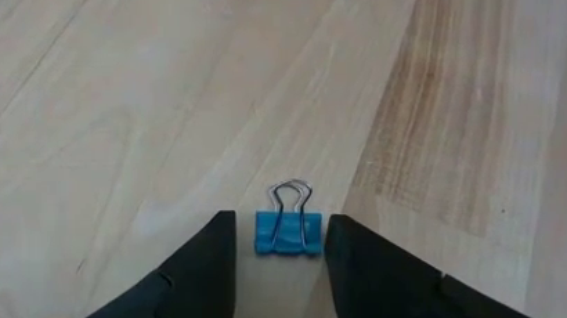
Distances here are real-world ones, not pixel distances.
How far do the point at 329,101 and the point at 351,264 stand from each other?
0.172 feet

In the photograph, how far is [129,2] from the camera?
129mm

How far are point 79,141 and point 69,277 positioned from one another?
0.035 m

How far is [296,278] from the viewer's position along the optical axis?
107 mm

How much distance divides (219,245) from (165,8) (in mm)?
79

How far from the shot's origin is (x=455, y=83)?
133mm

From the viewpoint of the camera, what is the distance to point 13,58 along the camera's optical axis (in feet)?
0.385

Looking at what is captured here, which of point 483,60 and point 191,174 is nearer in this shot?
point 191,174

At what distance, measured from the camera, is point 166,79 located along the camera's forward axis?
0.121 metres

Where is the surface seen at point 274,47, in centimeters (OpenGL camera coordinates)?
(-0.3, 3.2, -12.9)

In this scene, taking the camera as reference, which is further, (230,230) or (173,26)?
(173,26)

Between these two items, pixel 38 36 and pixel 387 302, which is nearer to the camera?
pixel 387 302

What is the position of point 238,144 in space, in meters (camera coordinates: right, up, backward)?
(-0.012, 0.004, -0.117)

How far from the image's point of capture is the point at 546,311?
11.2 centimetres

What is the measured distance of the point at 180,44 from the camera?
12.6cm

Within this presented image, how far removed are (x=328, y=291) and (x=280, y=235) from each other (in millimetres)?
17

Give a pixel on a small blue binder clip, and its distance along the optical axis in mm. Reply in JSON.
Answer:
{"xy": [286, 232], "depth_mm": 109}

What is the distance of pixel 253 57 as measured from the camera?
0.127m
